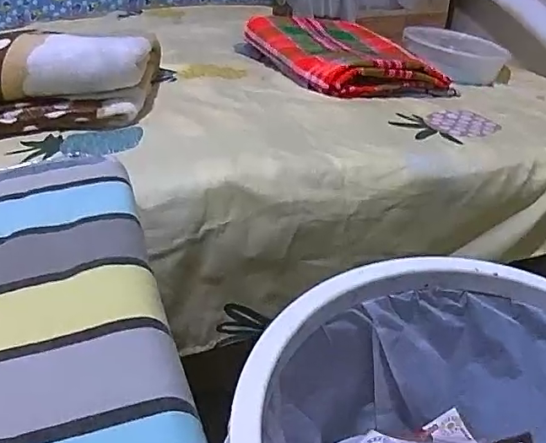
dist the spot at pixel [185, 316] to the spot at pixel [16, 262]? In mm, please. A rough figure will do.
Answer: 287 mm or so.
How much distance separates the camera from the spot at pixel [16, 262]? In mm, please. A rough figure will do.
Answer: It's roughly 275 mm from the lens.
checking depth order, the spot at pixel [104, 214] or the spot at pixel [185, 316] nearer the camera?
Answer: The spot at pixel [104, 214] is closest.
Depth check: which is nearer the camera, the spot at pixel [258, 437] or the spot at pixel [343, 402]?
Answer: Pretty sure it's the spot at pixel [258, 437].
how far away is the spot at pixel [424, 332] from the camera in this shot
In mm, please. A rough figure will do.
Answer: Its depth is about 292 mm.
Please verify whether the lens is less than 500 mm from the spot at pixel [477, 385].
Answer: Yes.
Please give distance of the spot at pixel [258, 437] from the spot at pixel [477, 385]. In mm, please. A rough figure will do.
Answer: Best guess: 182 mm.
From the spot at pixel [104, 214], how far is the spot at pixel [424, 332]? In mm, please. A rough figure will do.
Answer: The distance is about 210 mm.
